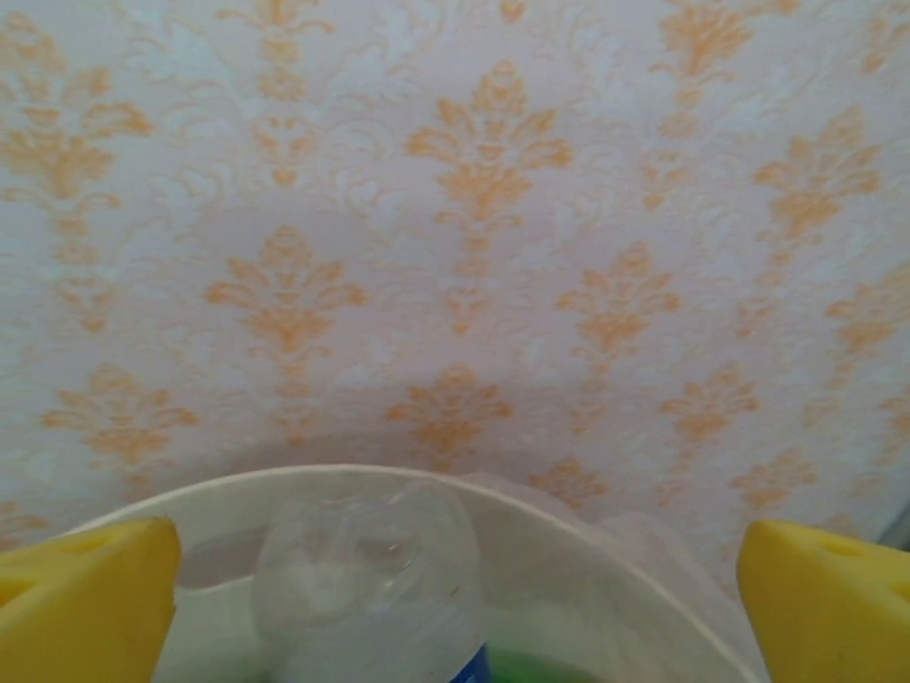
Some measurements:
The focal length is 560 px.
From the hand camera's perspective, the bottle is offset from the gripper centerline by 11.3cm down.
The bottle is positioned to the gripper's left.
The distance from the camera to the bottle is 22.2cm.
